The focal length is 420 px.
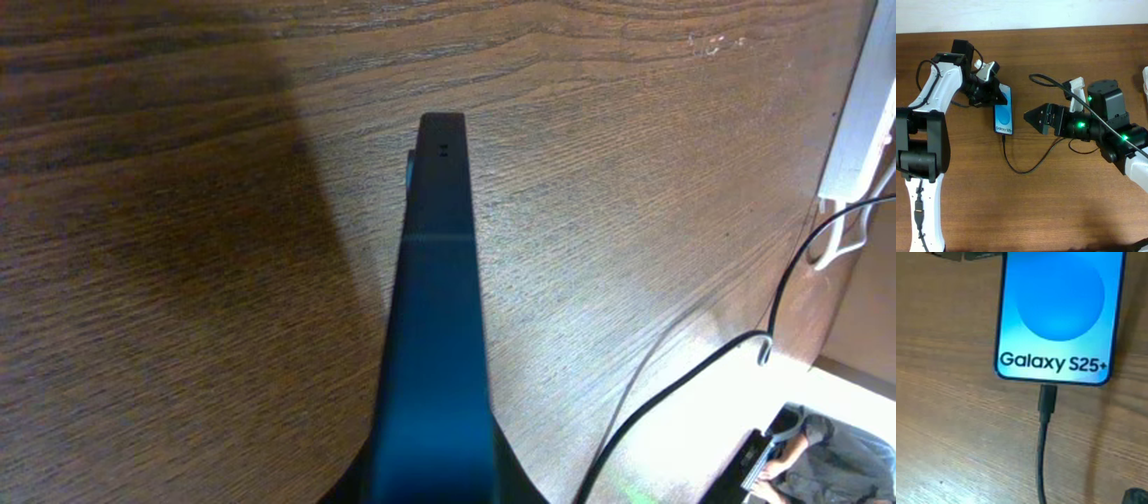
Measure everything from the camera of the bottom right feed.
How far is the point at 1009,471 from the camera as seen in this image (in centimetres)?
33.8

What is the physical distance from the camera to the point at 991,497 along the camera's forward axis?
34.6cm

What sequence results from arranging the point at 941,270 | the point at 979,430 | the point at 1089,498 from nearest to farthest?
the point at 1089,498 < the point at 979,430 < the point at 941,270

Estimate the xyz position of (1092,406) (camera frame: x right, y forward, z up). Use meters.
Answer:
(0.045, 0.303, -0.019)

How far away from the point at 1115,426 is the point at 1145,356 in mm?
49

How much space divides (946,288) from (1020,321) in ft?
0.549

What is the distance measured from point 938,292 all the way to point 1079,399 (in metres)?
0.192

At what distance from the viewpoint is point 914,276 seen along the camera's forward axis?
1.460 ft

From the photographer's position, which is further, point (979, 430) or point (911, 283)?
point (911, 283)

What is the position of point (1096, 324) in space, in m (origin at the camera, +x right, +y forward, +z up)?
(0.045, 0.279, 0.034)

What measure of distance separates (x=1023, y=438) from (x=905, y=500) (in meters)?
0.159

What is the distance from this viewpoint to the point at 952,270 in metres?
0.405

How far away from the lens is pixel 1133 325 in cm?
29.2

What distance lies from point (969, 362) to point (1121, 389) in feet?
0.461

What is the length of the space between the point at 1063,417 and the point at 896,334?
9.06 inches

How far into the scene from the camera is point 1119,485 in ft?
0.940

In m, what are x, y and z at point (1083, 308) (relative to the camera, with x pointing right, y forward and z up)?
(0.037, 0.277, 0.044)

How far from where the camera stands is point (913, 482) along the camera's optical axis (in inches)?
15.98

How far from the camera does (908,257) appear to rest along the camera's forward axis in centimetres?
45.9

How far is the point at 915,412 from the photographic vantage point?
1.363ft

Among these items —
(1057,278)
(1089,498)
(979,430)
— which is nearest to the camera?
(1057,278)

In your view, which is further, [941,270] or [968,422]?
[941,270]

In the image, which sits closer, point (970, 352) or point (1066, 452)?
point (1066, 452)
